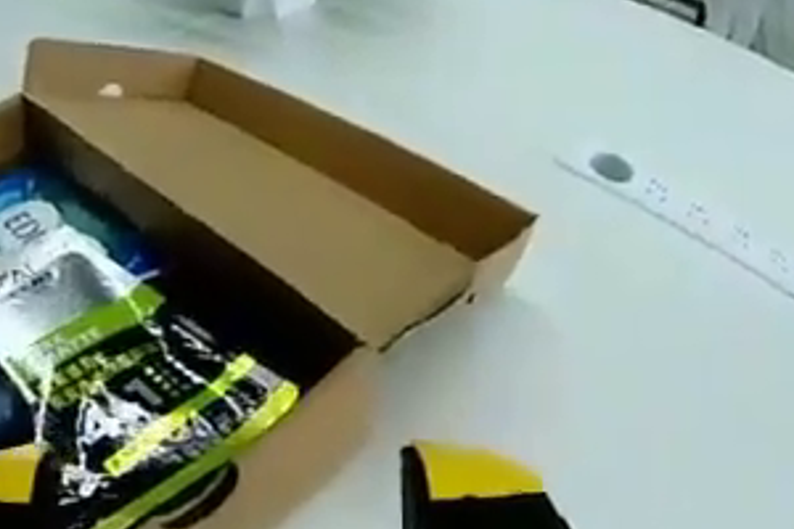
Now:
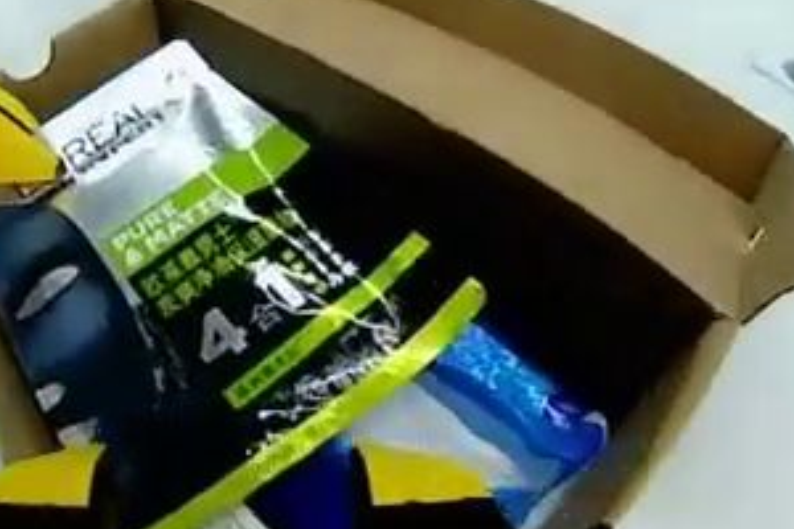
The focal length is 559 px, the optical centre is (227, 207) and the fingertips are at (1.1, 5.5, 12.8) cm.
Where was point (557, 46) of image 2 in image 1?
[353, 155]
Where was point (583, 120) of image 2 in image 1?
[358, 215]
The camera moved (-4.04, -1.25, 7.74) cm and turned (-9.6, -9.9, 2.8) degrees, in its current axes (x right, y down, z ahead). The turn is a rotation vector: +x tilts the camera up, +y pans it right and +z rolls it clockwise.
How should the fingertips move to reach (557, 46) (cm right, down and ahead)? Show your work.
In image 1: (353, 155)
Lens distortion: too large to triangulate
Depth ≈ 24.8 cm
Right of the camera ≈ 17.3 cm
Down from the camera ≈ -8.5 cm
Offset = (right, down, depth) − fingertips = (17.3, -8.5, 24.8) − (1.1, 5.5, 12.8) = (16.2, -14.0, 12.0) cm
Between the fingers? no
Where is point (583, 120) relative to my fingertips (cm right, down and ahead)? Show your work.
In image 1: (358, 215)
Lens distortion: too large to triangulate
Depth ≈ 21.1 cm
Right of the camera ≈ 15.9 cm
Down from the camera ≈ -3.9 cm
Offset = (right, down, depth) − fingertips = (15.9, -3.9, 21.1) − (1.1, 5.5, 12.8) = (14.8, -9.4, 8.3) cm
Between the fingers? no
